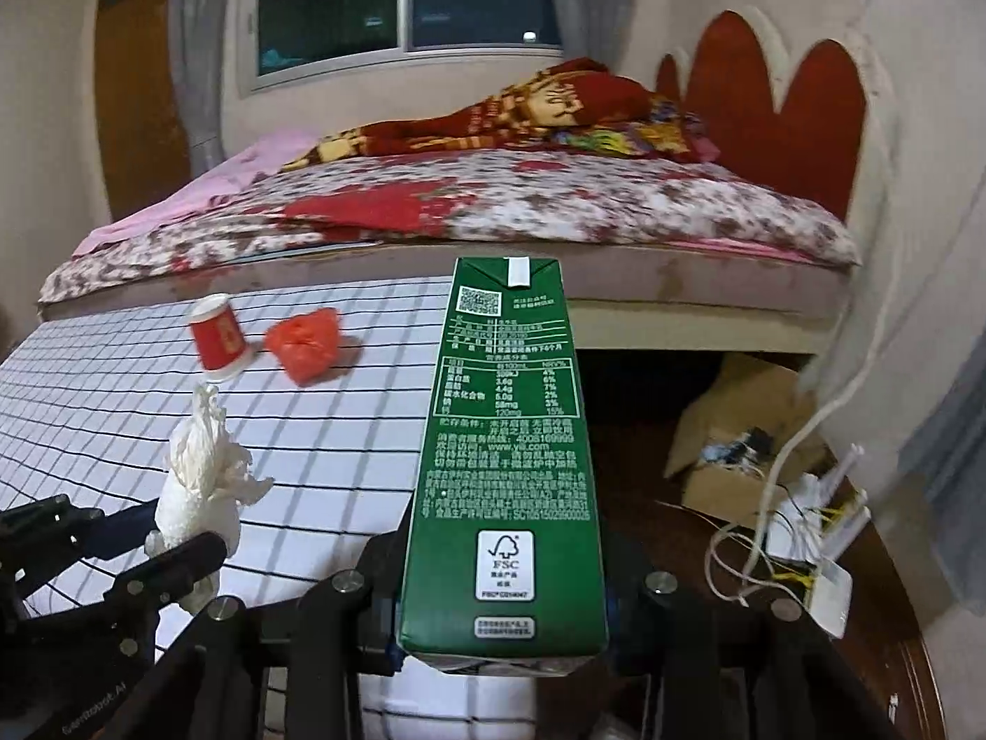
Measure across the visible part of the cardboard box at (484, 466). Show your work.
Actual size: about 3.7 cm
Opposite edges: (420, 466), (590, 466)
Apparent size = 590 - 420 = 170 px
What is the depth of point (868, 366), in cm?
41.5
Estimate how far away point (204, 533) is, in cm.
13.6
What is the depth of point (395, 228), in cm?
60.7
